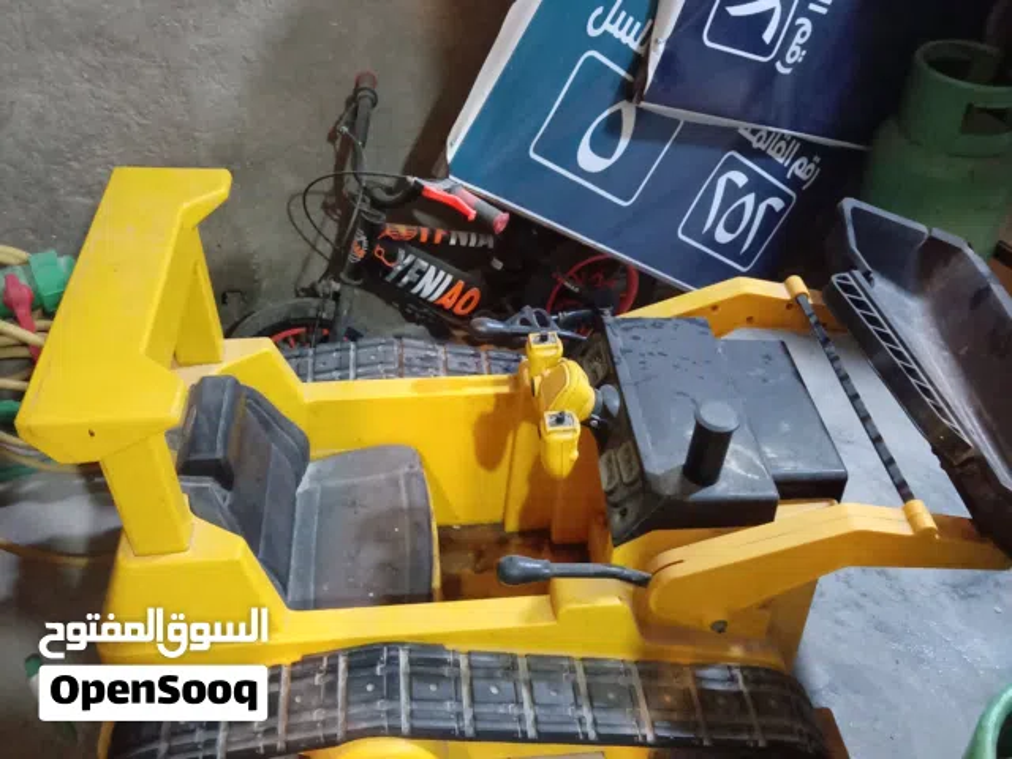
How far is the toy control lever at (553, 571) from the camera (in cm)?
96.5
